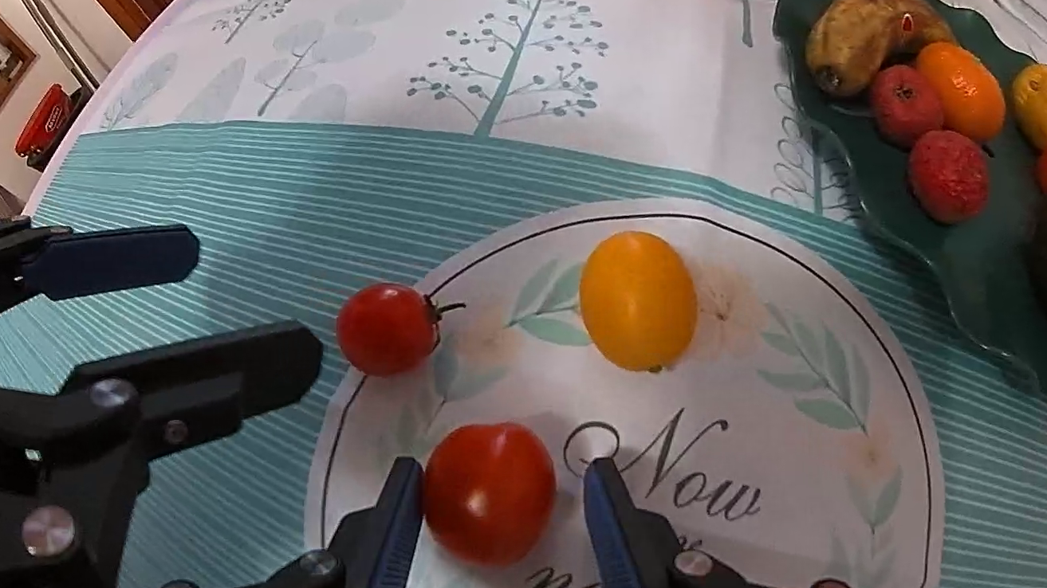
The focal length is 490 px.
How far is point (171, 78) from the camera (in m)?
0.259
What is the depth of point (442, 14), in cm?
20.8
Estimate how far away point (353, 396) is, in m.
0.149
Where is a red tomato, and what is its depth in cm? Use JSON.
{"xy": [388, 325], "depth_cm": 13.0}
